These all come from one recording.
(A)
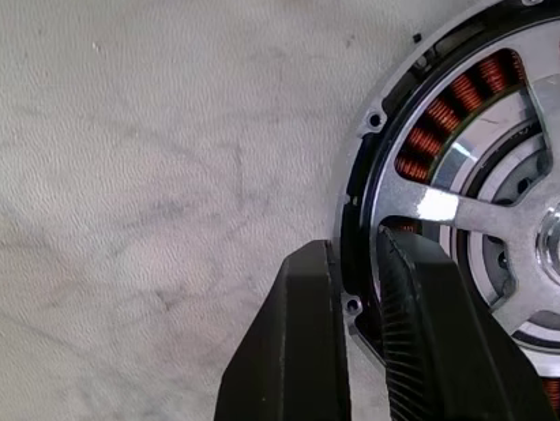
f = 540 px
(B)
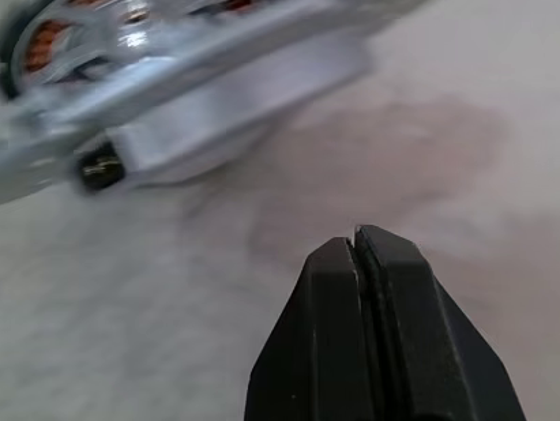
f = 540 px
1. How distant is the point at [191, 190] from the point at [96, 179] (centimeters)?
roughly 5.1 cm
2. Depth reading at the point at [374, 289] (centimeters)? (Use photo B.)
roughly 7.3 cm
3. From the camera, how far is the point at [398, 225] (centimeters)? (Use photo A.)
roughly 11.0 cm
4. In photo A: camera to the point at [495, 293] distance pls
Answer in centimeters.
roughly 11.0 cm
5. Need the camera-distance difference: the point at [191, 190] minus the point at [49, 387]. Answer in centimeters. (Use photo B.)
roughly 2.6 cm
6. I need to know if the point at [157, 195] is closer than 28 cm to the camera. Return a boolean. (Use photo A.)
true
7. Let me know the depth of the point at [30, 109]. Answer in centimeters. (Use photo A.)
roughly 12.8 cm
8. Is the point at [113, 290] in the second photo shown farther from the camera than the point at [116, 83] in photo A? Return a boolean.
true
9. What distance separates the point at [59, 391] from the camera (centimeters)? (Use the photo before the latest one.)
roughly 14.3 cm
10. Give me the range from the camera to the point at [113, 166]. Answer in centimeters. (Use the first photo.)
roughly 13.0 cm
